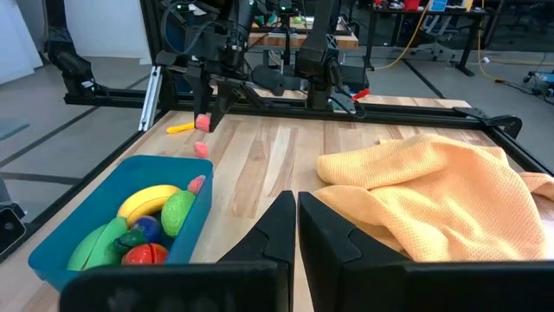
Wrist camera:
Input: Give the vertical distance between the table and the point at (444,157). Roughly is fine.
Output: 6 cm
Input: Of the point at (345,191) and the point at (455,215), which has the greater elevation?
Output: The point at (345,191)
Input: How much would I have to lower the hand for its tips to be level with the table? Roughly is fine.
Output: 21 cm
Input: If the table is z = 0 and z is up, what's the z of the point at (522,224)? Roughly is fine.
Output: 3 cm
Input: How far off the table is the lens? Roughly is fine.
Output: 29 cm
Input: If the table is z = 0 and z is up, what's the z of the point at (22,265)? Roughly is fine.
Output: 0 cm
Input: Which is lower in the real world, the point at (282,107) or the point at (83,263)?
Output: The point at (282,107)
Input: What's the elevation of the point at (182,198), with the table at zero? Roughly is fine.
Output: 5 cm
